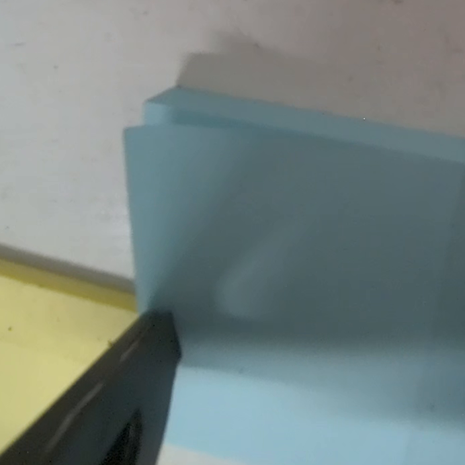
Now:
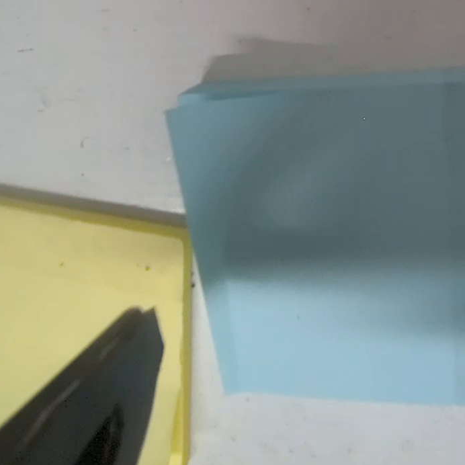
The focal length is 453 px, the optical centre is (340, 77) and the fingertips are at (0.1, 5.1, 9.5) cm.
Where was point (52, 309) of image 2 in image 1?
out of view
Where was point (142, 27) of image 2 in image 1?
[61, 61]
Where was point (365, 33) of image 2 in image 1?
[324, 72]
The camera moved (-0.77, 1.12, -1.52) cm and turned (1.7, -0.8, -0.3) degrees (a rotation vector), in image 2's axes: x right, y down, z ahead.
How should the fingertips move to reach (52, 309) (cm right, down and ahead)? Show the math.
In image 1: out of view, so can't triangulate
Estimated depth ≈ 13.0 cm
Right of the camera ≈ -8.3 cm
Down from the camera ≈ 6.2 cm
Offset = (right, down, depth) − fingertips = (-8.3, 6.2, 13.0) − (0.1, 5.1, 9.5) = (-8.4, 1.1, 3.5) cm
Between the fingers? no
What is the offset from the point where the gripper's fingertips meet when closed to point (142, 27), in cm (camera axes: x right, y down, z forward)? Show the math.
In image 1: (61, 61)
Lens distortion: small
Without the rotation = (61, 61) rotated by (-1.7, 0.8, 0.3) degrees = (70, 73)
Shift in x = 70 − 142 = -72 px
Pixels from centre = 70 − 340 = -270 px
Depth = (focal length × move right − pixels from centre × move ahead) ÷ shift = (453 × (-0.77) − (-270) × (-1.52)) ÷ (-72) = (-348.81 − 410.4) ÷ (-72) = -759.21 ÷ (-72) = 10.5 cm
Right of the camera = (x − centre x) × depth ÷ focal length = (142 − 340) × 10.5 ÷ 453 = -4.6 cm
Down from the camera = (y − centre y) × depth ÷ focal length = (27 − 77) × 10.5 ÷ 453 = -1.2 cm
Offset = (right, down, depth) − fingertips = (-4.6, -1.2, 10.5) − (0.1, 5.1, 9.5) = (-4.7, -6.3, 1.0) cm
Between the fingers? no
